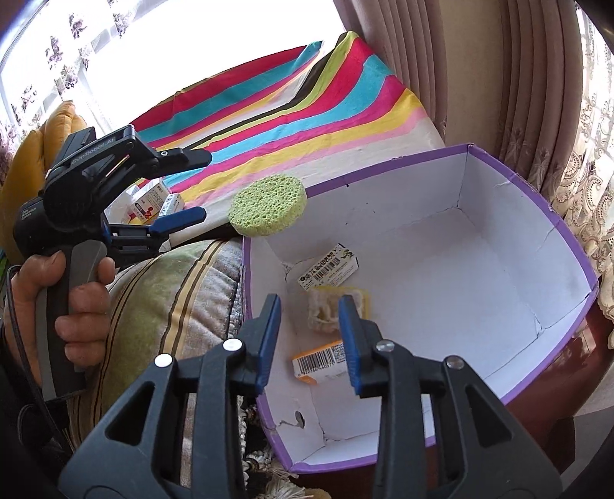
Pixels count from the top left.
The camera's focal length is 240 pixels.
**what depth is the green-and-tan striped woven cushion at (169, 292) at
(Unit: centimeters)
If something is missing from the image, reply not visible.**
About 16 centimetres.

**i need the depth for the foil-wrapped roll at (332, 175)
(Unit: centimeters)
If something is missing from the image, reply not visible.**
not visible

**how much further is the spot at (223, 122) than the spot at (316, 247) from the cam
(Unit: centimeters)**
The spot at (223, 122) is farther by 25 centimetres.

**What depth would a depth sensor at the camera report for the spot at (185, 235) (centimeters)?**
26 centimetres or so.

